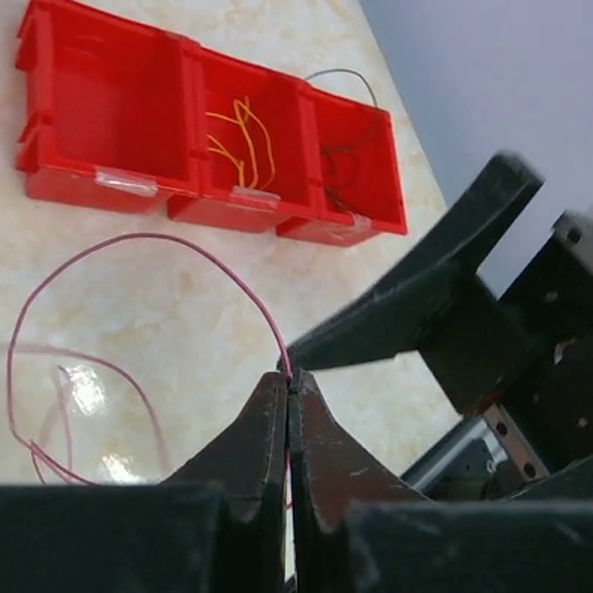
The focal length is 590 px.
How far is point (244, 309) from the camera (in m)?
0.551
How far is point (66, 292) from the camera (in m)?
0.453
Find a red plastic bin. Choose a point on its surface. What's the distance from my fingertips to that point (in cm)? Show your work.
Where the fingertips would meet: pixel (289, 386), depth ≈ 14.9 cm
Red plastic bin: pixel (106, 139), depth ≈ 50.1 cm
Ahead = object depth - fingertip depth = 50.1 - 14.9 = 35.2 cm
Right of the fingertips ≈ -15.5 cm
Down from the fingertips ≈ -16.7 cm
Distance = √(ahead² + right² + down²) = √(35.2² + (-15.5)² + (-16.7)²) = 41.9 cm
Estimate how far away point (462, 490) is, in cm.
63.6
